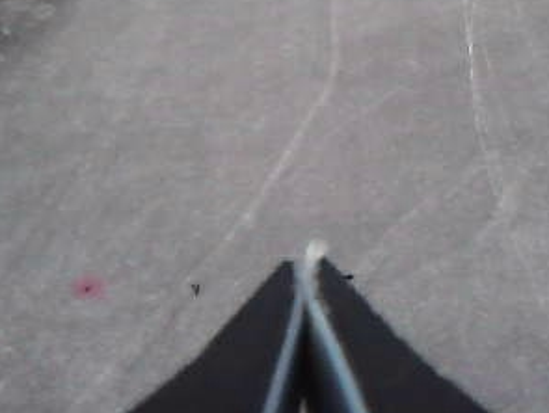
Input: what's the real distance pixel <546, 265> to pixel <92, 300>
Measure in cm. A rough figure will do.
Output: Approximately 16 centimeters.
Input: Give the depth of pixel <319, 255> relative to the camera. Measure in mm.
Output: About 301 millimeters.
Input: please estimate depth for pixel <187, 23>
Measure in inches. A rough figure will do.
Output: Roughly 17 inches from the viewpoint.
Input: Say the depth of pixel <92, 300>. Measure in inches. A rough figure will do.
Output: It's roughly 11 inches from the lens.
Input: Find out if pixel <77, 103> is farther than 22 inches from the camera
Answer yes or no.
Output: no
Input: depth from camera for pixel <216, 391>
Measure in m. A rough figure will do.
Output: About 0.09 meters from the camera.
